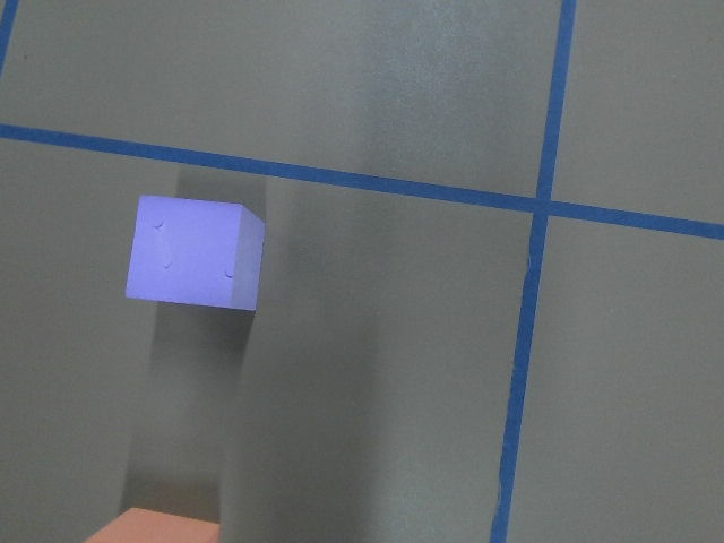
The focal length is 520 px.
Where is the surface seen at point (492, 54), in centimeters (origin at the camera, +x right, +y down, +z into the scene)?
(9.1, -15.1, 36.6)

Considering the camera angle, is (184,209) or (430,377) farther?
(430,377)

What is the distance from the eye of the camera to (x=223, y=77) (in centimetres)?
37.3

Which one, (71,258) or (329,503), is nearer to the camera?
(329,503)

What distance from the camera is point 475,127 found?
0.36 metres

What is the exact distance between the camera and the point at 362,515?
338 mm

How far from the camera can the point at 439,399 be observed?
0.34 metres

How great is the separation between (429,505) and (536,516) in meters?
0.07

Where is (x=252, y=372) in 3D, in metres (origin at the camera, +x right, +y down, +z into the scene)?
(-0.073, 0.069, 0.351)

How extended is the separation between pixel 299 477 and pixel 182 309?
0.14m

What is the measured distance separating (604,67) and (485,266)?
16.3 cm

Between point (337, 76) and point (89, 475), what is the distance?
321mm

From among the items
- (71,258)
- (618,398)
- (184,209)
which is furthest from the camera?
(71,258)

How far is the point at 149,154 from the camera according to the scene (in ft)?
1.21

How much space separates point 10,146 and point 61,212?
0.06m

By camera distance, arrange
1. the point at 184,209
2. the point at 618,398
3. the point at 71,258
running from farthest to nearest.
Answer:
the point at 71,258 > the point at 618,398 > the point at 184,209

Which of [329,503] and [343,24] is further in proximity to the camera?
[343,24]

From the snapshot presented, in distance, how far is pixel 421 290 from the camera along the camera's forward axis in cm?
35.1

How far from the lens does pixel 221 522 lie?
342mm

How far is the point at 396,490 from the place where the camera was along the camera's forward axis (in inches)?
13.34

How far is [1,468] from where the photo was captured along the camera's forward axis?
1.152 ft

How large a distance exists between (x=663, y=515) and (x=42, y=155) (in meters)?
0.48

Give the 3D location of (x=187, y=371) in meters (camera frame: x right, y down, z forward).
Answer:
(-0.118, 0.069, 0.352)
